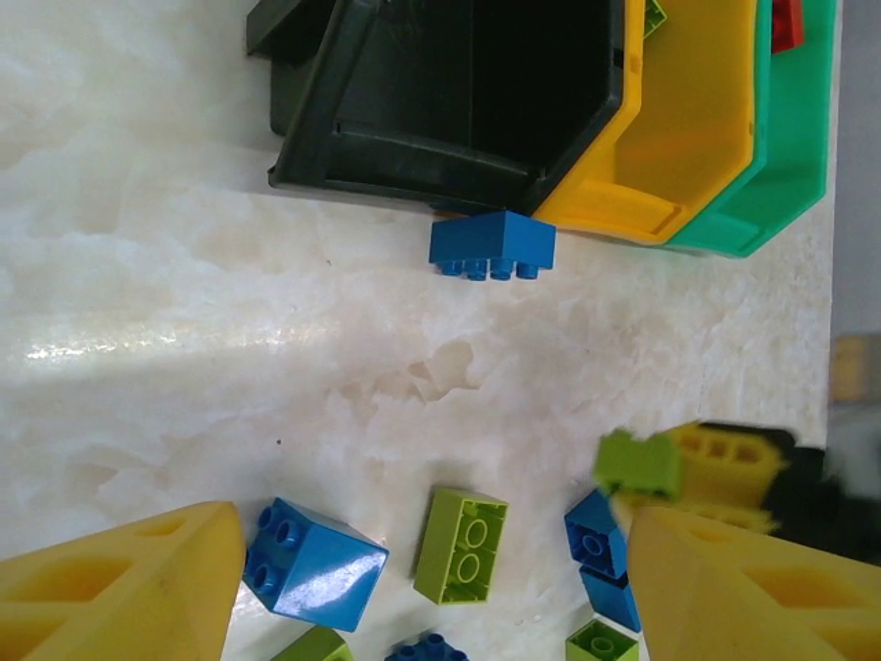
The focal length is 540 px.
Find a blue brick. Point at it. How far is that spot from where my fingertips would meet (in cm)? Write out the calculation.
Where the fingertips would meet: at (436, 532), depth ~ 9.4 cm
Blue brick: at (493, 245), depth ~ 22.1 cm
Forward = object depth - fingertip depth = 22.1 - 9.4 = 12.7 cm
Right of the fingertips ~ 2.4 cm
Down from the fingertips ~ -7.1 cm
Total distance = sqrt(forward**2 + right**2 + down**2) = sqrt(12.7**2 + 2.4**2 + (-7.1)**2) = 14.7 cm
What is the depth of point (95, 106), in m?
0.168
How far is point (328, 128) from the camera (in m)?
0.165
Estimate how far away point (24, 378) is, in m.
0.161
